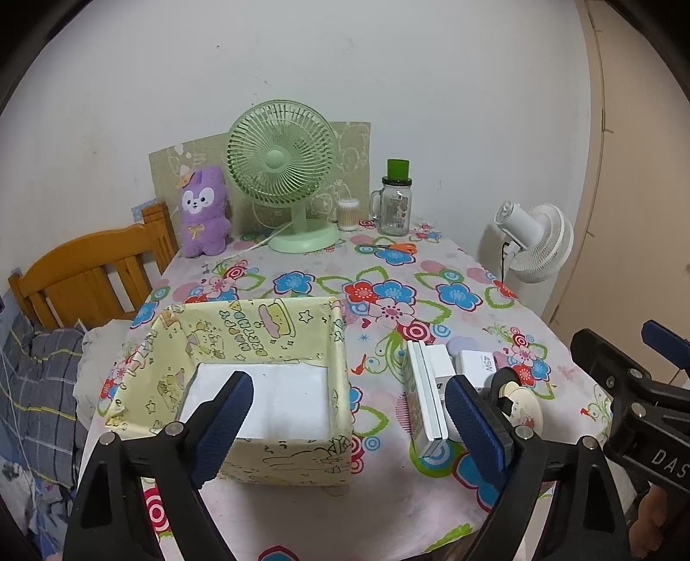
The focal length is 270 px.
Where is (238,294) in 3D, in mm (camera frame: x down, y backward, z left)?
(-13, -434, 190)

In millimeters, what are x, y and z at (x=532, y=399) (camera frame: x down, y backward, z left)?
(106, -222, -201)

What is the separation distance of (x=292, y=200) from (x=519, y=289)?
3.683 ft

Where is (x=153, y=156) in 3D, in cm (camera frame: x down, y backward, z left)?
(-38.2, -47.6, 50.9)

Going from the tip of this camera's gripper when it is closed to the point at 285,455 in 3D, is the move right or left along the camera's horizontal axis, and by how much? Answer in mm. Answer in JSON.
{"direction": "left", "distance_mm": 37}

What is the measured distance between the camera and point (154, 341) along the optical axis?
0.212m

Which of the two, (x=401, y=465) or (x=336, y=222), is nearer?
(x=401, y=465)

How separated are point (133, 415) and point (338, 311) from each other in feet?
0.709

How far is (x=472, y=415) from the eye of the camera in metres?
0.081

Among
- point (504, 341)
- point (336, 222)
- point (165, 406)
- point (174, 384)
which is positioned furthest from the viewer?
point (336, 222)

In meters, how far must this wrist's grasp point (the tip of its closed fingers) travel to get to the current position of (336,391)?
0.053

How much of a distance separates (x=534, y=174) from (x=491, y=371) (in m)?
0.929

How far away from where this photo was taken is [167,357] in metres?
0.231

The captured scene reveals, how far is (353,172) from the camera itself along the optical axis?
2.147ft

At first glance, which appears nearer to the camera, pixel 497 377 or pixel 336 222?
pixel 497 377

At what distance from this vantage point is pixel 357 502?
18.2 cm

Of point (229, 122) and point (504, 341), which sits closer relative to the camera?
point (504, 341)

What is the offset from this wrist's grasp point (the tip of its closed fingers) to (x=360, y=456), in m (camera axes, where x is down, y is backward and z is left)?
(0.111, -0.089, -0.012)

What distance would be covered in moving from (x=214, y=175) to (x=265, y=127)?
0.235 meters

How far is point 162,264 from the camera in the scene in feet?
1.990

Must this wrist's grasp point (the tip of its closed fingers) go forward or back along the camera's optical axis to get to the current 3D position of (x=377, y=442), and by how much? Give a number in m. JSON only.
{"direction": "forward", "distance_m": 0.100}

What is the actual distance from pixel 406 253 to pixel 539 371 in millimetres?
361

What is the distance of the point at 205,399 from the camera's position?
0.258m

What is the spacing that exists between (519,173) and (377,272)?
2.447ft

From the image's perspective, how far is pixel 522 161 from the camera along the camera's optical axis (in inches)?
27.80

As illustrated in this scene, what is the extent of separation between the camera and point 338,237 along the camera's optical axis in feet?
2.027

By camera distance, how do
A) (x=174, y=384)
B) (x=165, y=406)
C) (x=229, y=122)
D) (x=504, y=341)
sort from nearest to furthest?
(x=165, y=406)
(x=174, y=384)
(x=504, y=341)
(x=229, y=122)
